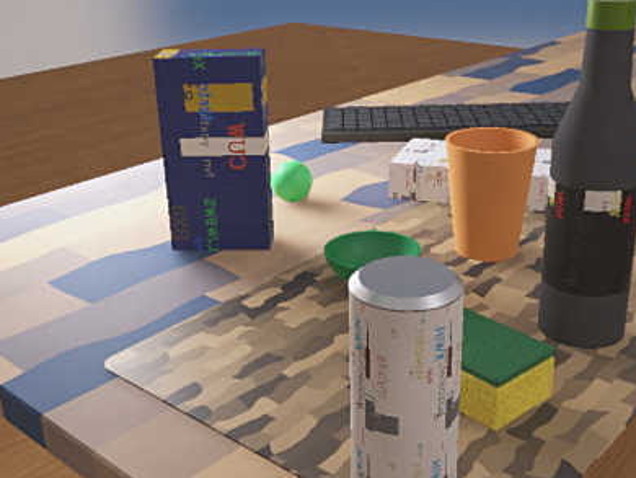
Can you tell how far the can at [405, 393] is from the camera? approximately 0.389 metres
the depth at the surface at [269, 196]? approximately 0.767 metres
Give the 3D distance separating the can at [405, 393] and the keyboard at [455, 118]. approximately 0.761 metres
Estimate depth: the keyboard at [455, 118]. approximately 1.102 metres
Given the surface at [336, 115] and the ball at [292, 181], return the one farther from the camera. the surface at [336, 115]
The box at [216, 149] is how far from the camera? approximately 0.732 metres
What is the depth value of the surface at [436, 279]? approximately 0.391 metres
